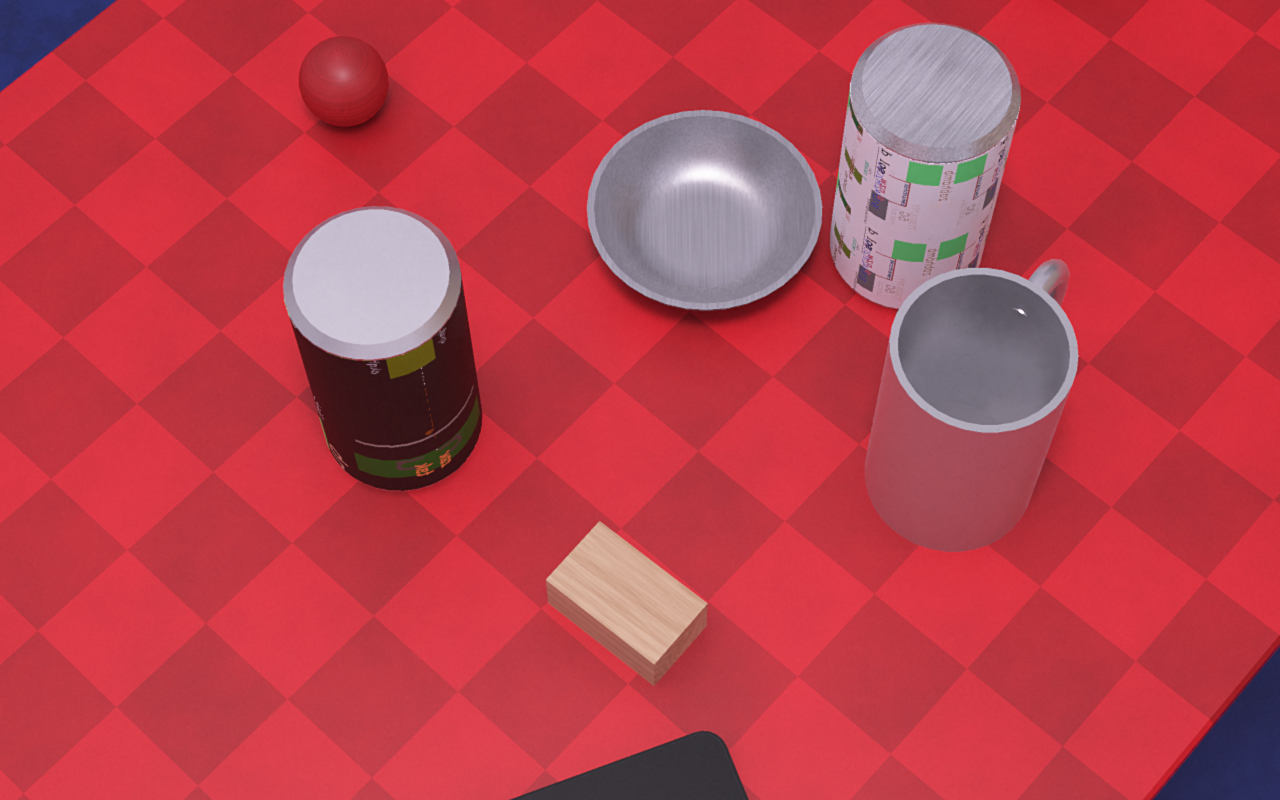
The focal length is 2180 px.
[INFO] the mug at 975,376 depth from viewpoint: 89 centimetres
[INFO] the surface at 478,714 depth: 86 centimetres
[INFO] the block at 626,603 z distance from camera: 85 centimetres
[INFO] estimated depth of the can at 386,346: 79 centimetres
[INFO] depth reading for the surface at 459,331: 82 centimetres
